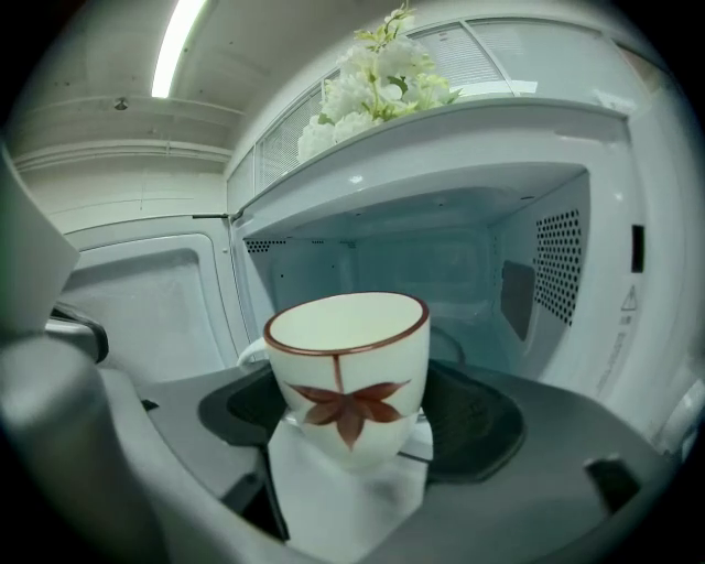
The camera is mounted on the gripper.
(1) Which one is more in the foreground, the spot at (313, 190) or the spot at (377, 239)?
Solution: It's the spot at (313, 190).
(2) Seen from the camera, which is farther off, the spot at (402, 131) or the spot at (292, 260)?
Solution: The spot at (292, 260), it's more distant.
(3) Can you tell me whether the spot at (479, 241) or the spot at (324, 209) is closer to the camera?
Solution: The spot at (324, 209), it seems.
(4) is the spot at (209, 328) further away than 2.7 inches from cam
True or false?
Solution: True.
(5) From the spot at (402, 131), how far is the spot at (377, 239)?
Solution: That's roughly 11.7 inches.
